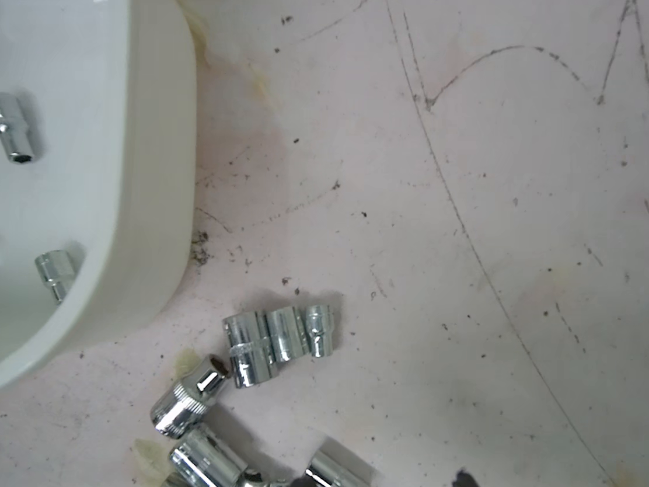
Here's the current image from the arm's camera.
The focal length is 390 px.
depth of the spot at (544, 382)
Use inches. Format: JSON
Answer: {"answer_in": 5.6}
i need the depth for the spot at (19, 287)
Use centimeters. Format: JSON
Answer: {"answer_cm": 18.1}
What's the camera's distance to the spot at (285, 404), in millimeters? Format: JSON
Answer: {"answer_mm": 160}
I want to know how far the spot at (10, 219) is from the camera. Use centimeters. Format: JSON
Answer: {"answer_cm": 18.7}
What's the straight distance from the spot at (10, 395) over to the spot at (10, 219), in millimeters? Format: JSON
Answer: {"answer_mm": 69}
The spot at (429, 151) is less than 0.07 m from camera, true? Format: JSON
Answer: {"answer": false}
